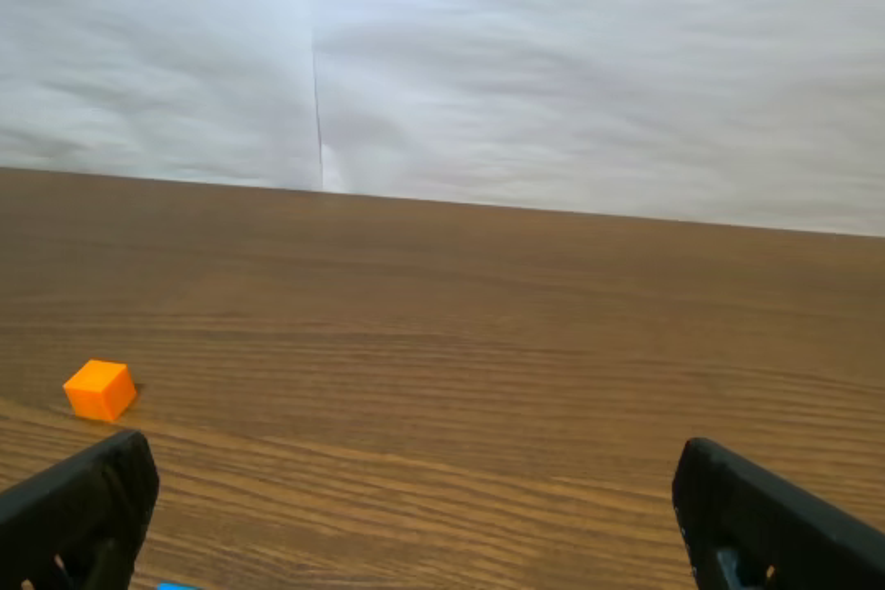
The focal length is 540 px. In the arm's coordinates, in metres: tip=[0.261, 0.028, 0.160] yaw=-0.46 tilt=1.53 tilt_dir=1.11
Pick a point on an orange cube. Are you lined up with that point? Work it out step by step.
Orange cube: at (100, 390)
Going straight down, the gripper lands: below the image
Offset right in the image ≈ -0.196 m
Offset up in the image ≈ 0.181 m
Image right, in the arm's axes = (cos(yaw), sin(yaw)) = (cos(-0.46), sin(-0.46)) = (0.896, -0.444)
Image up, in the arm's axes = (-sin(yaw), cos(yaw)) = (0.444, 0.896)
Move = offset right * image right + offset up * image up = -0.196 * (0.896, -0.444) + 0.181 * (0.444, 0.896) = (-0.095, 0.249) m
New position = tip + move = (0.261, 0.028) + (-0.095, 0.249) = (0.166, 0.277) m
Length of the move = sqrt((-0.095)^2 + 0.249^2) = 0.267 m
Lined up (within 0.02 m)? 0.267 >= 0.02, so no
